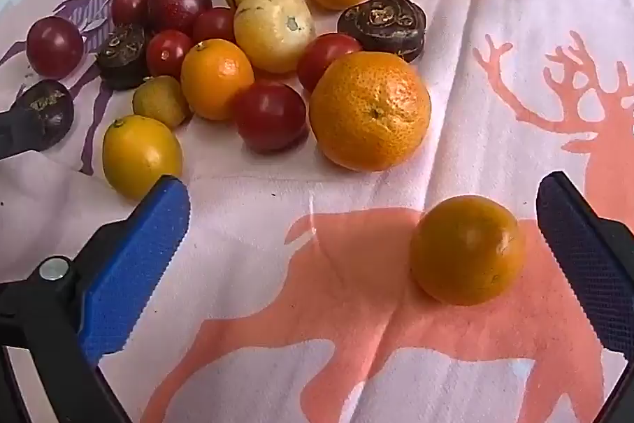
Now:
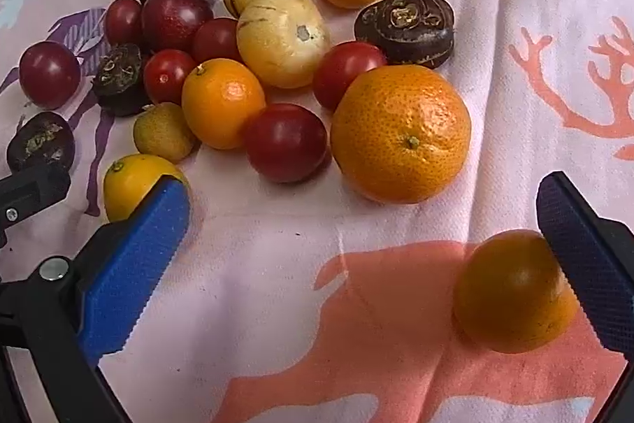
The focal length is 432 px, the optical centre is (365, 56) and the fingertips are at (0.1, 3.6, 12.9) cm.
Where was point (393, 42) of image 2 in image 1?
[370, 37]
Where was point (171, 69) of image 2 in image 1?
[172, 47]
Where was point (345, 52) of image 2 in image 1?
[328, 41]
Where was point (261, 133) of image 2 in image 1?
[249, 105]
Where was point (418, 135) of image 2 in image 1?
[383, 107]
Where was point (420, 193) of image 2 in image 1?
[383, 160]
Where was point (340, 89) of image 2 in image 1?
[320, 71]
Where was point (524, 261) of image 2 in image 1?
[473, 221]
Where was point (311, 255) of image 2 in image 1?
[284, 213]
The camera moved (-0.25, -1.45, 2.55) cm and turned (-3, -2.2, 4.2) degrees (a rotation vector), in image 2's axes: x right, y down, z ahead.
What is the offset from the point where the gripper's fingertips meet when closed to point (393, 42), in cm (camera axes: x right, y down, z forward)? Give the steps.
In image 1: (370, 37)
Lens distortion: small
Without the rotation = (370, 37) rotated by (3, 2.2, -4.2) degrees = (384, 13)
Parallax in y = 13 - 42 = -29 px
Pixels from centre = 13 - 56 = -43 px
Depth = (focal length × move down - pixels from centre × move ahead) / parallax = (432 × (-1.45) - (-43) × 2.55) / (-29) = (-626.4 - (-109.65)) / (-29) = -516.75 / (-29) = 17.8 cm
Right of the camera = (x - centre x) × depth / focal length = (393 - 365) × 17.8 / 432 = 1.2 cm
Down from the camera = (y - centre y) × depth / focal length = (42 - 56) × 17.8 / 432 = -0.6 cm
From the fingertips = (right, down, depth) - fingertips = (1.2, -0.6, 17.8) - (0.1, 3.6, 12.9) = (1.1, -4.2, 4.9) cm
If I closed now, would that point be between the fingertips? no
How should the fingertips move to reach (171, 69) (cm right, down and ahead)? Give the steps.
In image 1: (172, 47)
Lens distortion: noticeable, but triangulation still works here
Without the rotation = (172, 47) rotated by (3, 2.2, -4.2) degrees = (190, 38)
Parallax in y = 38 - 69 = -31 px
Pixels from centre = 38 - 56 = -18 px
Depth = (focal length × move down - pixels from centre × move ahead) / parallax = (432 × (-1.45) - (-18) × 2.55) / (-31) = (-626.4 - (-45.9)) / (-31) = -580.5 / (-31) = 18.7 cm
Right of the camera ≈ -9.0 cm
Down from the camera ≈ 0.6 cm
From the fingertips = (right, down, depth) - fingertips = (-9.0, 0.6, 18.7) - (0.1, 3.6, 12.9) = (-9.1, -3.0, 5.8) cm
If I closed now, would that point be between the fingertips? no
